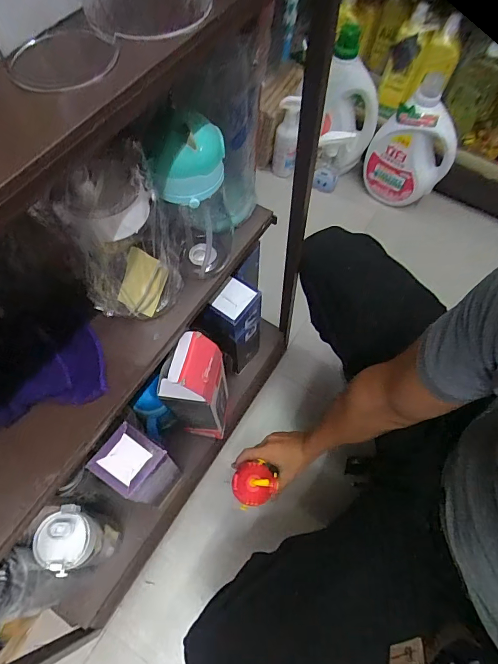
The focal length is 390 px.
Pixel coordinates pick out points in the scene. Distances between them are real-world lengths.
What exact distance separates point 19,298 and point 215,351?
0.232 metres

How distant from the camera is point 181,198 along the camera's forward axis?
0.359m

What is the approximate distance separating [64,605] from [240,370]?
47.2 cm

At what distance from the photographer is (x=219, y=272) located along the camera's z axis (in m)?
0.490

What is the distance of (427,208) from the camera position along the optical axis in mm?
1155

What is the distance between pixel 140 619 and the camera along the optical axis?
0.719 m

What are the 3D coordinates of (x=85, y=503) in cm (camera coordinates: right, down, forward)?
(-26.2, 27.5, 62.7)

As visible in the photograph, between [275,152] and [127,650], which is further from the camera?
[275,152]

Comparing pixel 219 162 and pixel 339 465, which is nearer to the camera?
pixel 219 162

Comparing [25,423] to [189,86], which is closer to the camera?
[189,86]

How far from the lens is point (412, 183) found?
1.093 metres

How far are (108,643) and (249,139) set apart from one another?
85.3 centimetres

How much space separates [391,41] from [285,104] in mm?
384

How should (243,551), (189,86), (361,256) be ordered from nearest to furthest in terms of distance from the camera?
(189,86) → (361,256) → (243,551)

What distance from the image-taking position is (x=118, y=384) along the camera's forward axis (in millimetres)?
436

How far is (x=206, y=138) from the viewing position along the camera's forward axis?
0.337 meters

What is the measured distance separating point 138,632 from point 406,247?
1.188 meters

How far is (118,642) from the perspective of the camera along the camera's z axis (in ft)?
2.288

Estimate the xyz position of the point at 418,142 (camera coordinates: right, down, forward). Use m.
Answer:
(0.434, -0.484, 0.996)

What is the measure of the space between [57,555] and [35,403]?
0.736 ft

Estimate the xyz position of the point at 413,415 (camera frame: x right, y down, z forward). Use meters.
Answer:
(0.191, 0.097, 0.453)

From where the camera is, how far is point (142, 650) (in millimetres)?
696

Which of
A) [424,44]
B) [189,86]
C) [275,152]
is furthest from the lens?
[275,152]
